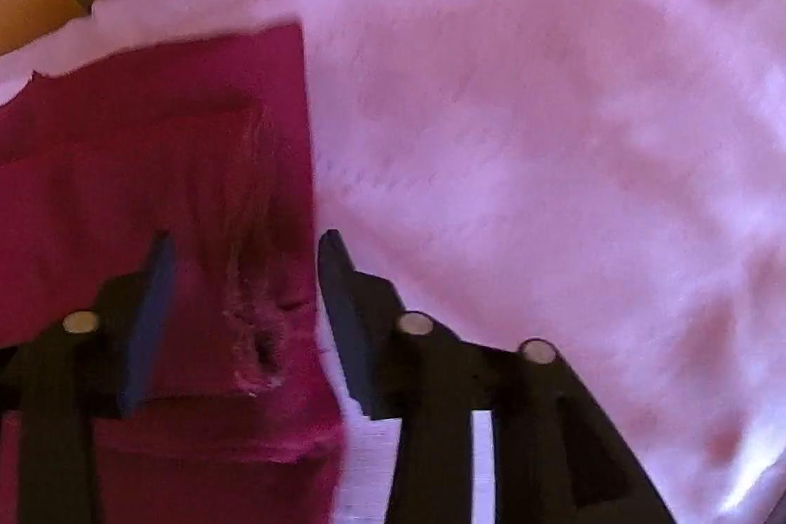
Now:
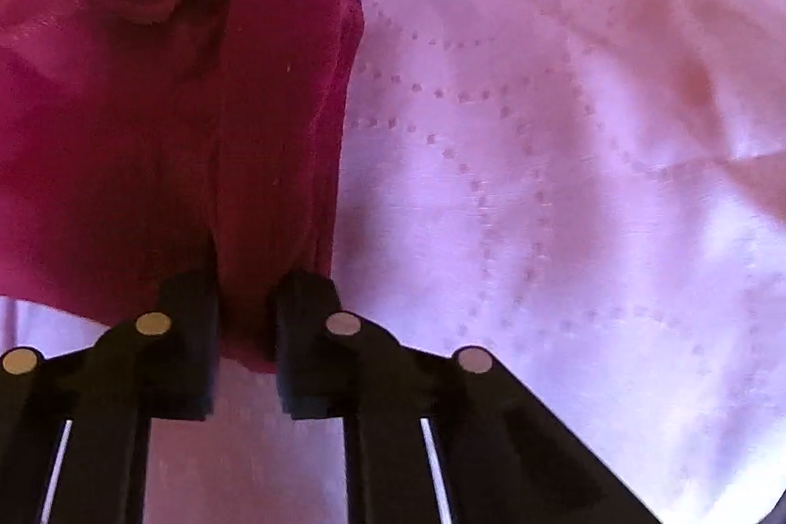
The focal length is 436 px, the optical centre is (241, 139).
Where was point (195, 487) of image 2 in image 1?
out of view
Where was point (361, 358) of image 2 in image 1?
on the gripper
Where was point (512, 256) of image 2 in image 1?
out of view
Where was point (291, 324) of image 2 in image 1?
on the gripper
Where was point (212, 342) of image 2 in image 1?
on the gripper
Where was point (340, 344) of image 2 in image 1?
on the gripper
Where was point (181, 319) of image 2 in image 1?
on the gripper
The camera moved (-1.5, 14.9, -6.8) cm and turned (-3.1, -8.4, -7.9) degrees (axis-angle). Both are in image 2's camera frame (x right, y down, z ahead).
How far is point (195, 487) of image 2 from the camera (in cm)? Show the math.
Match in image 1: out of view, so can't triangulate
Estimated depth: about 11.5 cm
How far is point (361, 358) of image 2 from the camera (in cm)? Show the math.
Match in image 1: it moves with the camera, so can't triangulate
Estimated depth: about 6.8 cm
